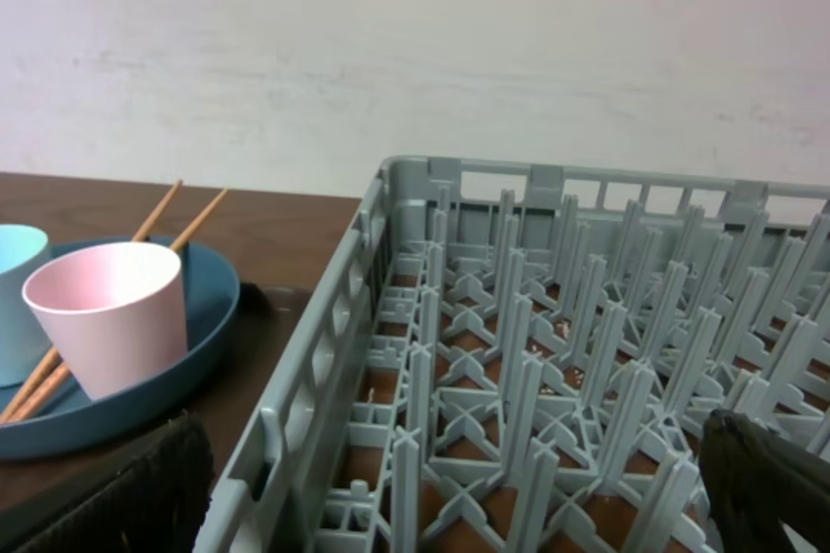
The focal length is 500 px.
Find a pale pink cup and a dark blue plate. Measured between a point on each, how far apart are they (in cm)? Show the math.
Pale pink cup: pixel (102, 294), depth ≈ 30.2 cm
Dark blue plate: pixel (74, 423), depth ≈ 24.9 cm
Gap across the image ≈ 6.7 cm
Depth gap = 30.2 - 24.9 = 5.3 cm
Distance = sqrt(gap across the image^2 + depth gap^2) = sqrt(6.7^2 + 5.3^2) = 8.5 cm
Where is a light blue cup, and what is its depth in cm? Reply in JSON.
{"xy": [3, 251], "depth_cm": 31.3}
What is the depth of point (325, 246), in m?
0.510
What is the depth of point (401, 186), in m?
0.461
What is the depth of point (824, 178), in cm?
57.4
